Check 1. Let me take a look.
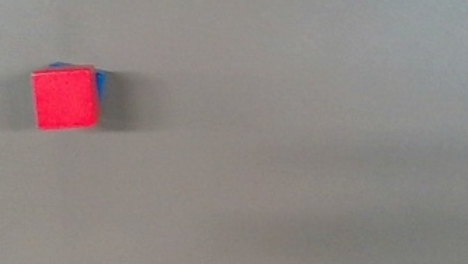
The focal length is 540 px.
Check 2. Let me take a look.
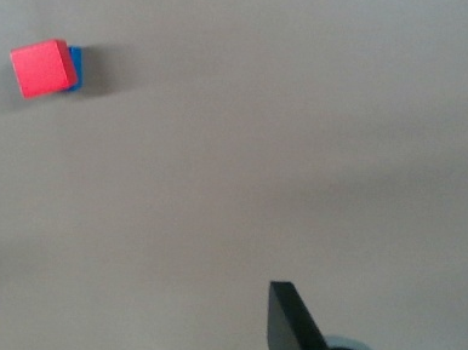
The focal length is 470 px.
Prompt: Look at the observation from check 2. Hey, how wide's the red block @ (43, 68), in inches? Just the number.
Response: 2.1

